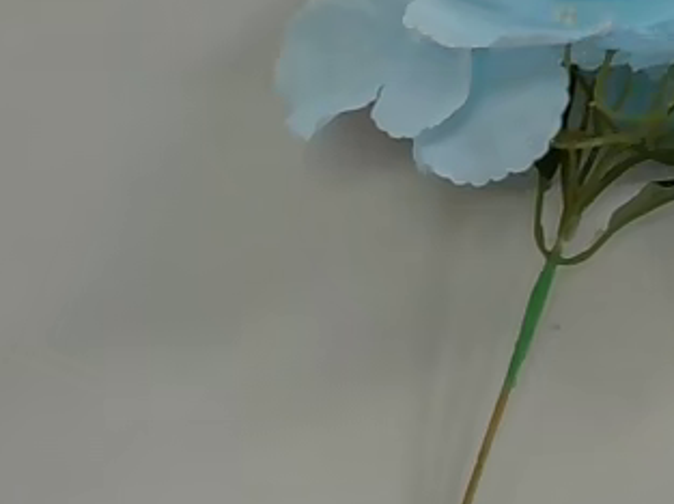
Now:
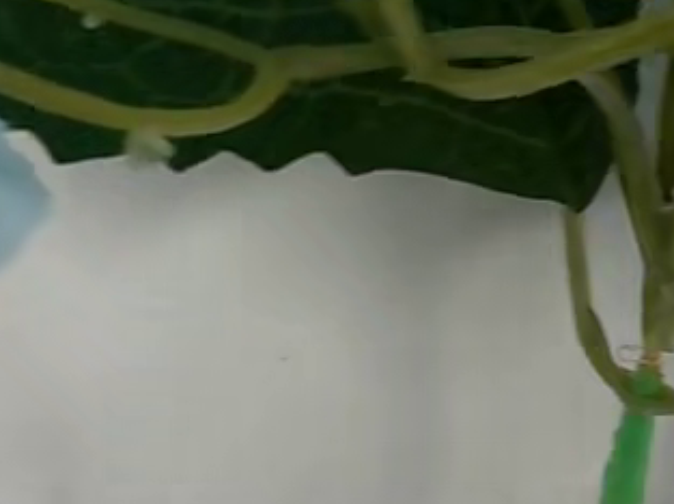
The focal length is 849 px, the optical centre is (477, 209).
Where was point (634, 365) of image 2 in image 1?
[551, 247]
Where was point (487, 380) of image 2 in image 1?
[493, 245]
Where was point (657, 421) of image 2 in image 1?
[556, 268]
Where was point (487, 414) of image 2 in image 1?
[490, 260]
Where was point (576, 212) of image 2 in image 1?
[539, 180]
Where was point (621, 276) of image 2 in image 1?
[550, 209]
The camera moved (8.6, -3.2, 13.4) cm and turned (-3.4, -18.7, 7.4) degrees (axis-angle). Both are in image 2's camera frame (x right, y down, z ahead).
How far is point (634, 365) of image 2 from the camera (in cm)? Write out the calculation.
Same point in image 1: (551, 247)
Lens distortion: small
Corrected for the turn = (551, 247) rotated by (3.4, 18.7, -7.4) degrees = (850, 168)
Parallax in x = 850 - 634 = 216 px
Pixels from centre = 850 - 477 = 373 px
Depth = (focal length × move right - pixels from centre × move ahead) / parallax = (849 × 8.6 - 373 × 13.4) / 216 = (7301.4 - 4998.2) / 216 = 2303.2 / 216 = 10.7 cm
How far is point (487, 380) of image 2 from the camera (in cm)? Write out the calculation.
Same point in image 1: (493, 245)
Lens distortion: small
Corrected for the turn = (493, 245) rotated by (3.4, 18.7, -7.4) degrees = (783, 174)
Parallax in x = 783 - 487 = 296 px
Pixels from centre = 783 - 477 = 306 px
Depth = (focal length × move right - pixels from centre × move ahead) / parallax = (849 × 8.6 - 306 × 13.4) / 296 = (7301.4 - 4100.4) / 296 = 3201 / 296 = 10.8 cm
